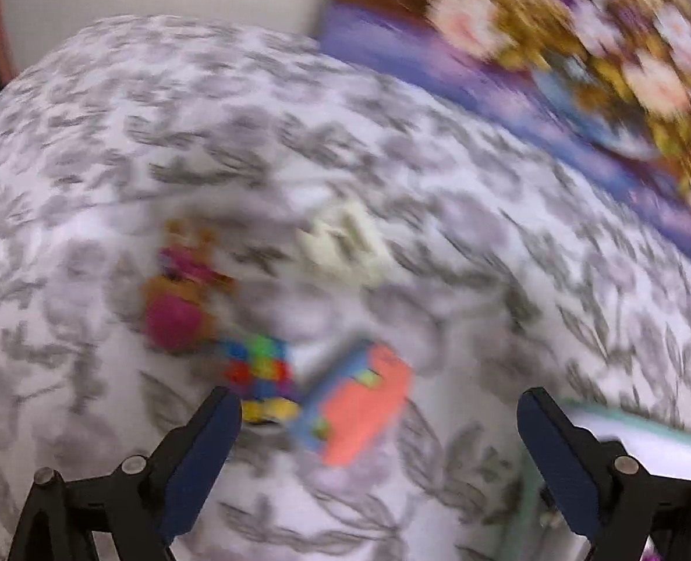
| pixel (306, 517) camera distance (cm) | 16.4 |
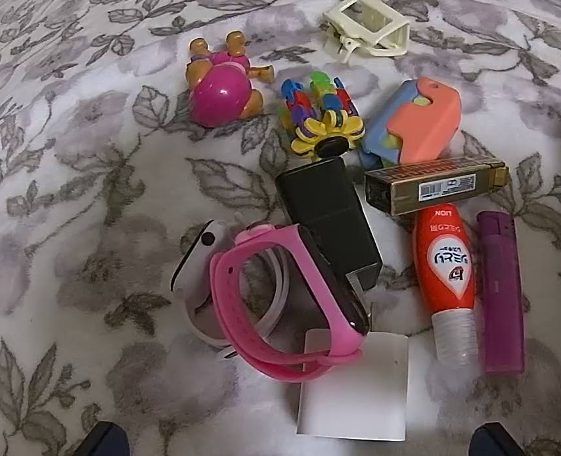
| pixel (324, 87) camera distance (cm) | 20.0 |
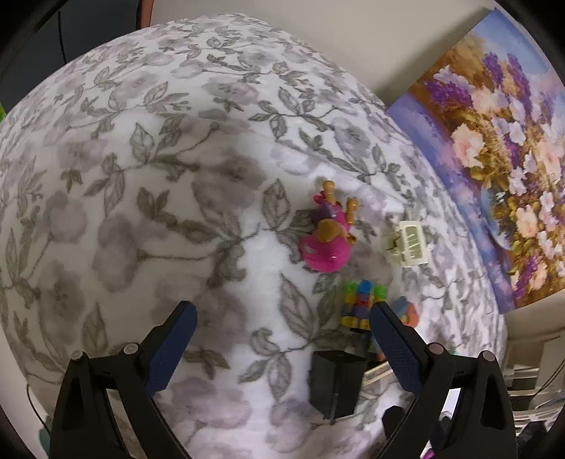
| pixel (215, 405) camera distance (cm) | 12.8 |
